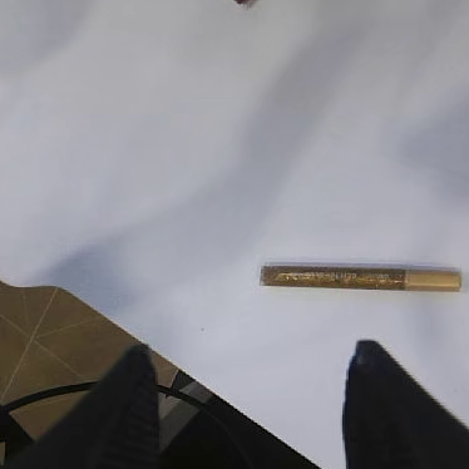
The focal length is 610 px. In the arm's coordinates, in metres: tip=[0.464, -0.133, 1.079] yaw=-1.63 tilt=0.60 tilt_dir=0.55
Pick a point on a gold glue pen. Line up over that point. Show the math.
Gold glue pen: pixel (294, 276)
Where the gripper would land: (405, 291)
Gap right in the picture ≈ -0.074 m
Gap up in the picture ≈ 0.010 m
Picture right, in the arm's axes = (cos(yaw), sin(yaw)) = (cos(-1.63), sin(-1.63)) = (-0.059, -0.998)
Picture up, in the arm's axes = (-sin(yaw), cos(yaw)) = (0.998, -0.059)
Move = gap right × picture right + gap up × picture up = -0.074 × (-0.059, -0.998) + 0.010 × (0.998, -0.059) = (0.014, 0.073) m
Target = tip + move = (0.464, -0.133) + (0.014, 0.073) = (0.478, -0.060) m
Length of the move = √(0.014² + 0.073²) = 0.074 m
Lined up to begin with (within 0.02 m)? 0.074 ≥ 0.02, so no
